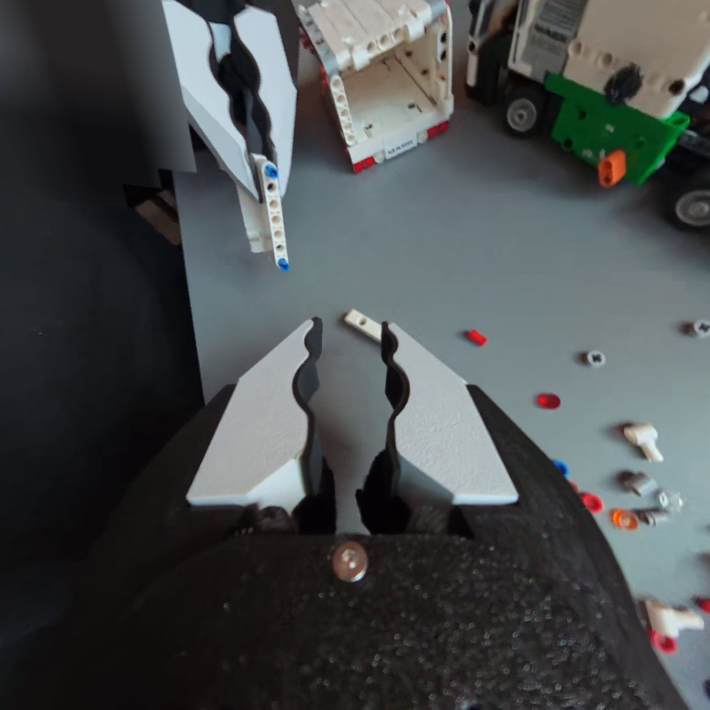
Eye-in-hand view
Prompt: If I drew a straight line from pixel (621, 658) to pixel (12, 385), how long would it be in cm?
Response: 23.7 cm.

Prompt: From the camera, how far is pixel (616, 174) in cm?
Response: 15.5 cm.

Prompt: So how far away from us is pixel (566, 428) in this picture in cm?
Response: 14.4 cm.

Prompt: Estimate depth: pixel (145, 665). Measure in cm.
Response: 3.9 cm.

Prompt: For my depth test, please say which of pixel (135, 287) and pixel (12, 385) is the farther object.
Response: Pixel (135, 287).

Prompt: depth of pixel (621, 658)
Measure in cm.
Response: 4.3 cm.

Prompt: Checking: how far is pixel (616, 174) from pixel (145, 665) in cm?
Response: 24.2 cm.

